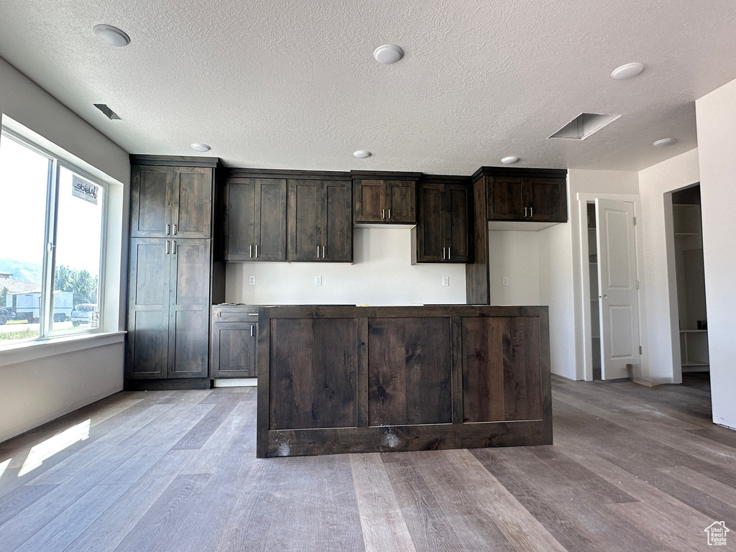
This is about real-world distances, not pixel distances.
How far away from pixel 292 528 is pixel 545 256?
15.5ft

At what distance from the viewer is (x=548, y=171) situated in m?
4.77

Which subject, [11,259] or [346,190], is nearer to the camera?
[11,259]

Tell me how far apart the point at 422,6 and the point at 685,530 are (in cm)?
265

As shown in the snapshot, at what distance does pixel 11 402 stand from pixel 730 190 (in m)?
5.28

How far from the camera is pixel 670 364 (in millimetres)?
4473

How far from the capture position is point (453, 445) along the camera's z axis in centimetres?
244

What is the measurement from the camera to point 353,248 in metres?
4.93

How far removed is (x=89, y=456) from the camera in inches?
91.8

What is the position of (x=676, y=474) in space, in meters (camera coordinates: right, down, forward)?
(1.63, 1.04, 2.05)

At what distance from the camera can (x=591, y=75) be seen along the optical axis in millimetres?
2693

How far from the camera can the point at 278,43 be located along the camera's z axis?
7.68ft

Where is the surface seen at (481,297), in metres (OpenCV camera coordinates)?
(1.40, 0.26, 4.80)

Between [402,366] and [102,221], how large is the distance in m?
3.49

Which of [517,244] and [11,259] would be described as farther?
[517,244]

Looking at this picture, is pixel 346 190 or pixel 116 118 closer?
pixel 116 118

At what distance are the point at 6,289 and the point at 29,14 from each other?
177 cm

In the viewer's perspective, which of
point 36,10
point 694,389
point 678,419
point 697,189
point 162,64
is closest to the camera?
point 36,10

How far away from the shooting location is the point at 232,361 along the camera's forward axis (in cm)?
430

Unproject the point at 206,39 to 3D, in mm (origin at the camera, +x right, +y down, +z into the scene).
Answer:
(-956, -1403, 2305)

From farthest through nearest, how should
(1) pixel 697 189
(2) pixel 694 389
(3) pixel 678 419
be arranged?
(1) pixel 697 189, (2) pixel 694 389, (3) pixel 678 419

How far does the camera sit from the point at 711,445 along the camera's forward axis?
2.46 meters

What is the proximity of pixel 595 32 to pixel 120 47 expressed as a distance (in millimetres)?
2820
